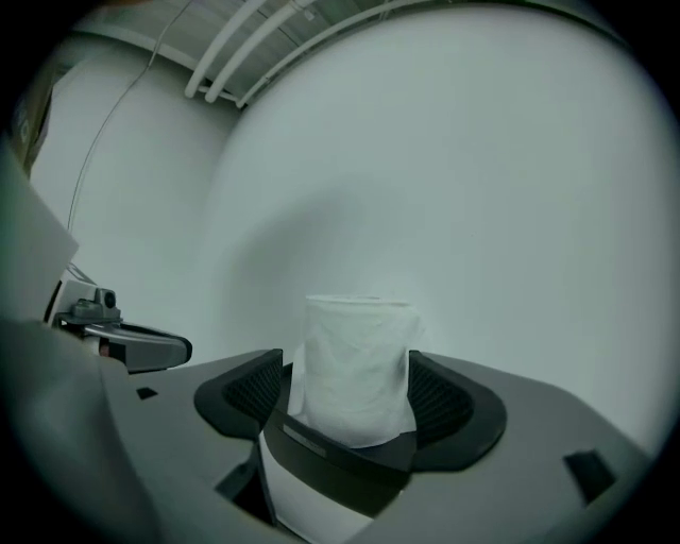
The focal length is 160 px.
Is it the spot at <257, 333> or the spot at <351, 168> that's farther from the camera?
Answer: spot at <257, 333>
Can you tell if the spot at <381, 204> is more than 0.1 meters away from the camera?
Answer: Yes
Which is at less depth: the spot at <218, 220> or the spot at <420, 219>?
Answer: spot at <420, 219>
